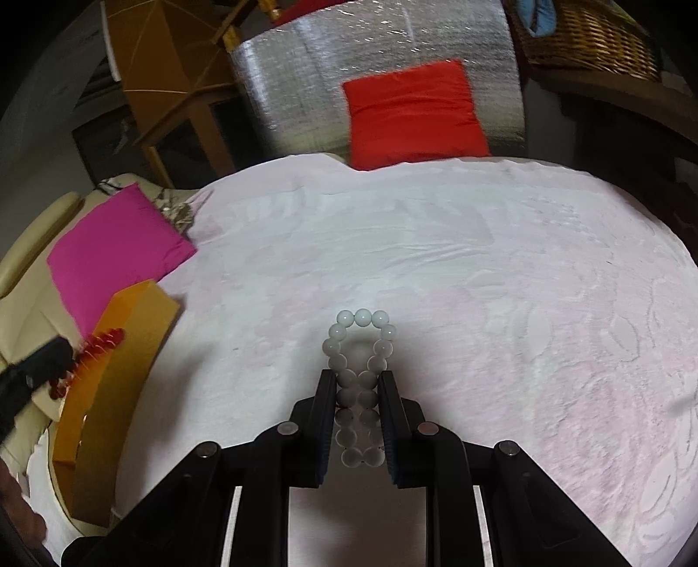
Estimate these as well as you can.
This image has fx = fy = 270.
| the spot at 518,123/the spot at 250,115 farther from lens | spot at 250,115 |
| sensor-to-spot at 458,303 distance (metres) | 0.217 |
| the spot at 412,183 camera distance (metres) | 0.435 |
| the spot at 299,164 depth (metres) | 0.582 |
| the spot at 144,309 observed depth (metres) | 0.276 |
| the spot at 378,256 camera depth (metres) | 0.295 |
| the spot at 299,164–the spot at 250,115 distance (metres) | 0.568 |
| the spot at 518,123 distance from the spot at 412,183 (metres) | 0.646 |
